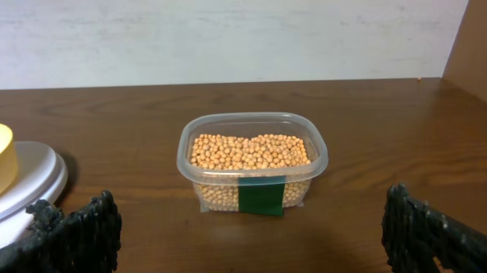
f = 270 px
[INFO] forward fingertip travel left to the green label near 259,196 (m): 0.148
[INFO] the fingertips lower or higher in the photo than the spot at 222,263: higher
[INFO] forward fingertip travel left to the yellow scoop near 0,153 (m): 0.147
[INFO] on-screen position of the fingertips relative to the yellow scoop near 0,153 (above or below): below
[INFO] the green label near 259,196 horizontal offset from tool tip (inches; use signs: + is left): -0.5
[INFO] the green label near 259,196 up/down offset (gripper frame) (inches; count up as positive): -4.4
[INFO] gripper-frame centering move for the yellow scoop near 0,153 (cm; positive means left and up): 23.8, -6.1
